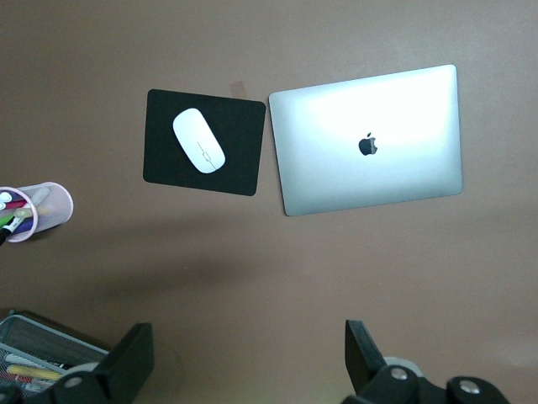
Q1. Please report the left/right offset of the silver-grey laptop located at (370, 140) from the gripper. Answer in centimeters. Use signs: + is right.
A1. 17.4

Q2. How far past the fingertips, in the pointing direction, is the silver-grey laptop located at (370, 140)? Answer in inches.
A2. 15.4

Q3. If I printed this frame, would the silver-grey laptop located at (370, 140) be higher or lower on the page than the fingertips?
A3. higher

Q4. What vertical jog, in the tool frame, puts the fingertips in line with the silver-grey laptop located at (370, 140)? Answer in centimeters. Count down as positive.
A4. -13.7

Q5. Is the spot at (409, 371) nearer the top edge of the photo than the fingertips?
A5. no

